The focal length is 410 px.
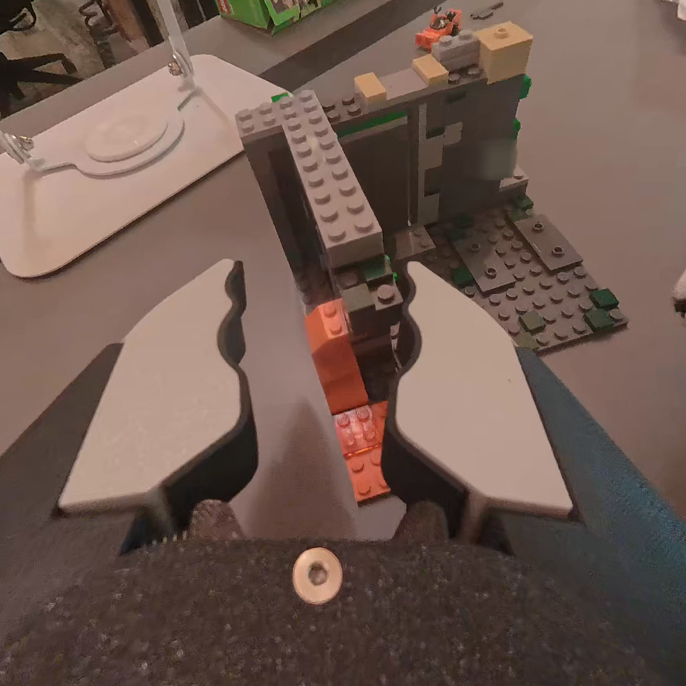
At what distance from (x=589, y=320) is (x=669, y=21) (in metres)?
0.275

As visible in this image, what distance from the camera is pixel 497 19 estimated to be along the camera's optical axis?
307 millimetres

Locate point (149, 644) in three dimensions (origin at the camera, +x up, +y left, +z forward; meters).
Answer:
(-0.031, 0.021, 0.047)

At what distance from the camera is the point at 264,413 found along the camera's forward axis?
0.587 feet

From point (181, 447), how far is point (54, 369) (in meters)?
0.179

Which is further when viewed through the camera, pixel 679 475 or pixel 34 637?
pixel 679 475

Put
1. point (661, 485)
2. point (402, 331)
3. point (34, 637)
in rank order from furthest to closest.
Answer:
point (661, 485) → point (402, 331) → point (34, 637)

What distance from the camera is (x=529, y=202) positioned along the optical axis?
0.205m

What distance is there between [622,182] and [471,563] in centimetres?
23.4

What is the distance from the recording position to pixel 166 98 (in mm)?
307

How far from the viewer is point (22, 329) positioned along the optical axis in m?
0.217

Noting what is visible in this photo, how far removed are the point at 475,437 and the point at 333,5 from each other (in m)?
0.449

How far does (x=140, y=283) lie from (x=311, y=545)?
21.0 centimetres

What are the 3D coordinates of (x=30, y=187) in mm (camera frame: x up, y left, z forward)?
(114, 226, 272)

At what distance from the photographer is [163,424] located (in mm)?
73

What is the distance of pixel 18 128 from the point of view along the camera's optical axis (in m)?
0.324

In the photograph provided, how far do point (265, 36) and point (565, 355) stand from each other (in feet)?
1.242

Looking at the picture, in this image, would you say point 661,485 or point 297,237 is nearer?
point 661,485

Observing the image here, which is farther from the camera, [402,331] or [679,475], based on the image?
[679,475]

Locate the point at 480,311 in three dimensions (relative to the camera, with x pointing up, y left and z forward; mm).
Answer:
(9, -34, 104)

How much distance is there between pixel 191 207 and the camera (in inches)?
9.75

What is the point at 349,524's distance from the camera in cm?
15.6

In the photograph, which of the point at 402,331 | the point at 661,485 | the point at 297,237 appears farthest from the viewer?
the point at 297,237
